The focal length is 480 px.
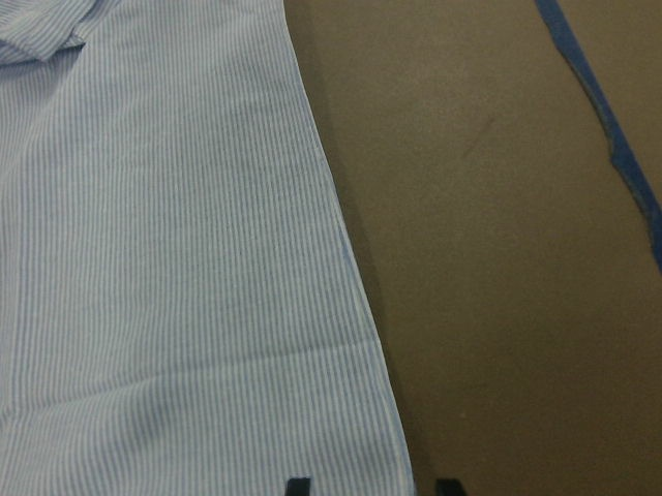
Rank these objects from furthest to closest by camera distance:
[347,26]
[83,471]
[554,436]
[347,26] → [83,471] → [554,436]

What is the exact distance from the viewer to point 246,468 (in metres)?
0.176

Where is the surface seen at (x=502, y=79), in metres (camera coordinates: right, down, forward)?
(0.078, -0.077, 0.221)

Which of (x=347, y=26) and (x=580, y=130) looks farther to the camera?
(x=347, y=26)

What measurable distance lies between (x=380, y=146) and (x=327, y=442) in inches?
5.06

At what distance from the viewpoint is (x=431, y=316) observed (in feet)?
0.609

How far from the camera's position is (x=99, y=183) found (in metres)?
0.239

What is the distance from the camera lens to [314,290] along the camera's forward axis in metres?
0.196

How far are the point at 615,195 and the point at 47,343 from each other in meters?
0.248

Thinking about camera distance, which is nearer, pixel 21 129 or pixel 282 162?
pixel 282 162

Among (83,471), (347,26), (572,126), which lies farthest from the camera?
(347,26)

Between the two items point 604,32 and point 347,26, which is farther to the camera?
point 347,26

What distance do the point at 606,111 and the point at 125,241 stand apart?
0.728 ft

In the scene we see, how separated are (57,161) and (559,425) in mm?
256

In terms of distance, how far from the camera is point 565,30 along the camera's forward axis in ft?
0.734

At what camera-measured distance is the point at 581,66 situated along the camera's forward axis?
214 millimetres

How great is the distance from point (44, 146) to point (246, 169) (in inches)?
4.37

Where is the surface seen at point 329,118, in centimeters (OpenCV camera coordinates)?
(-0.1, -6.2, 23.2)

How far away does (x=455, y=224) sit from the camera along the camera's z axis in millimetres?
198

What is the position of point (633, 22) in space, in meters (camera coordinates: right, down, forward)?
(0.138, -0.103, 0.218)

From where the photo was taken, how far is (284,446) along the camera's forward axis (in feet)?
0.578

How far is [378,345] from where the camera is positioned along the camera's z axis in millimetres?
183

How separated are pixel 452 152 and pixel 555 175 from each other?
0.142 ft
